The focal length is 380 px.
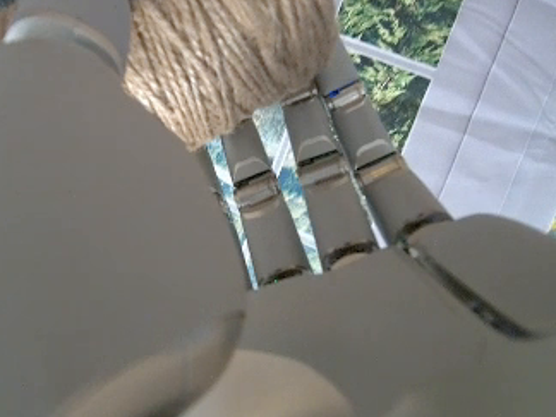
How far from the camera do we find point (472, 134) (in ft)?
1.38

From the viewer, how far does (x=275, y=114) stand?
1.396ft

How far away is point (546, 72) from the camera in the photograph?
0.42 m

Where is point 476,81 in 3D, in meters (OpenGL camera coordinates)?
(0.196, 0.120, -0.416)

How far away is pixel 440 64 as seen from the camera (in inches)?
16.33

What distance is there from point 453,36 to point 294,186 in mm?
212

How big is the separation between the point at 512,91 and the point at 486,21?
0.07 m

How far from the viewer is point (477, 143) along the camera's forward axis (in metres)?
0.42

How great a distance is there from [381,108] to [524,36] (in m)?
0.15

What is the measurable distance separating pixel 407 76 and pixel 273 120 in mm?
143

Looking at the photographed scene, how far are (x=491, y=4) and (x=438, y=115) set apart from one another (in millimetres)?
112

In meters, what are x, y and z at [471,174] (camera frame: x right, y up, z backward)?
(0.192, 0.034, -0.425)

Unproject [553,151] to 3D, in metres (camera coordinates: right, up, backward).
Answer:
(0.266, 0.054, -0.423)

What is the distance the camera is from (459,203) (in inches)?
16.84

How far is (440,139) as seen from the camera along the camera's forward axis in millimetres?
422

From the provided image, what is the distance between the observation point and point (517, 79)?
41.7cm

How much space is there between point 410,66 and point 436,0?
0.210ft

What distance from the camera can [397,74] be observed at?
0.42 meters
